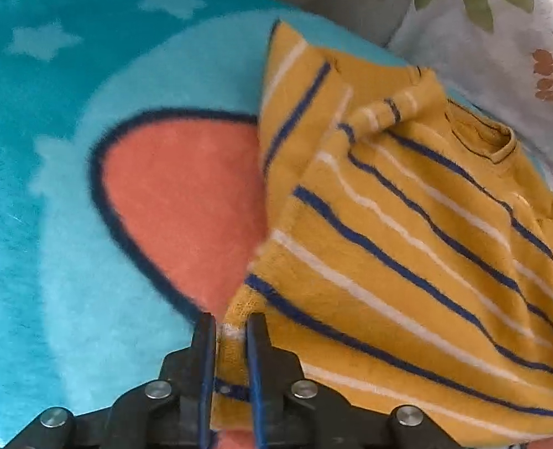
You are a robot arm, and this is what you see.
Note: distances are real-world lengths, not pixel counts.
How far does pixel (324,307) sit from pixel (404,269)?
approximately 4.9cm
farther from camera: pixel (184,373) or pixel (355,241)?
pixel (355,241)
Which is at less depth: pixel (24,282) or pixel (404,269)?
pixel (24,282)
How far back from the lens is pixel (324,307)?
approximately 13.3cm
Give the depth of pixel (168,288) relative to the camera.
approximately 14.7cm
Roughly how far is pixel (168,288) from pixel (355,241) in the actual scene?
approximately 8.7cm
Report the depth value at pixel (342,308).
approximately 13.5cm
